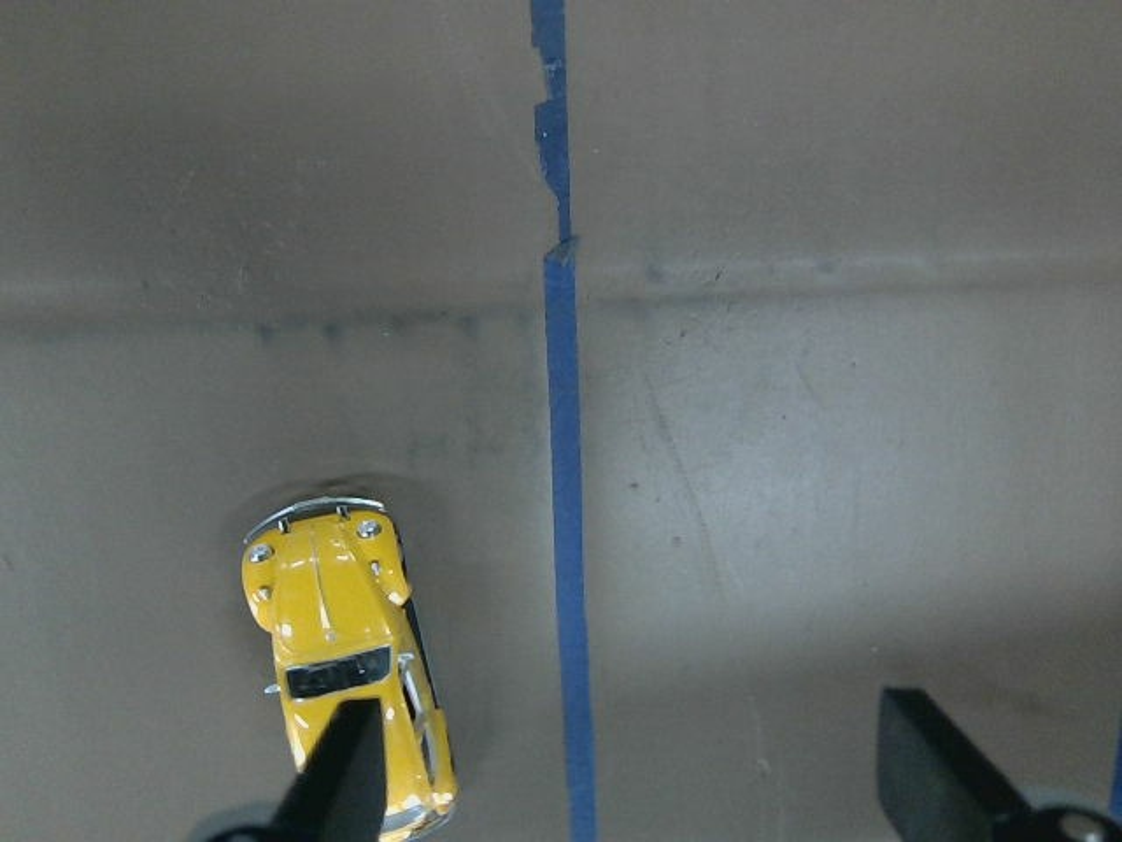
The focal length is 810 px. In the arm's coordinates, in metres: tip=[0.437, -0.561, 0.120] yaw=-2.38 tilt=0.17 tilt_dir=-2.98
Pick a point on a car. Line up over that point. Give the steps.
Car: pixel (325, 583)
Where the gripper would land: (551, 526)
Gap right in the image ≈ -0.072 m
Gap up in the image ≈ -0.005 m
Image right, in the arm's axes = (cos(yaw), sin(yaw)) = (cos(-2.38), sin(-2.38)) = (-0.724, -0.690)
Image up, in the arm's axes = (-sin(yaw), cos(yaw)) = (0.690, -0.724)
Move = gap right × image right + gap up × image up = -0.072 × (-0.724, -0.690) + (-0.005) × (0.690, -0.724) = (0.049, 0.053) m
Goal = tip + move = (0.437, -0.561) + (0.049, 0.053) = (0.486, -0.508) m
Distance to move = √(0.049² + 0.053²) = 0.072 m
Lined up before moving (within 0.02 m)? 0.072 ≥ 0.02, so no
